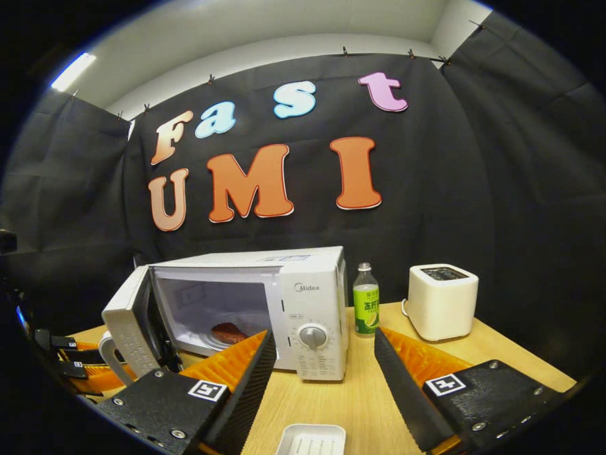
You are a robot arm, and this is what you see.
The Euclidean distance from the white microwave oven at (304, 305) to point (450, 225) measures 65.7 cm.
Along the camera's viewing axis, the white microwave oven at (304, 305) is 29.2 cm out.
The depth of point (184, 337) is 43.3 cm.
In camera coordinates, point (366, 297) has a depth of 47.2 cm.
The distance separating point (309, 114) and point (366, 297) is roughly 77.5 cm.
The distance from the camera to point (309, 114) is 77.4 cm.
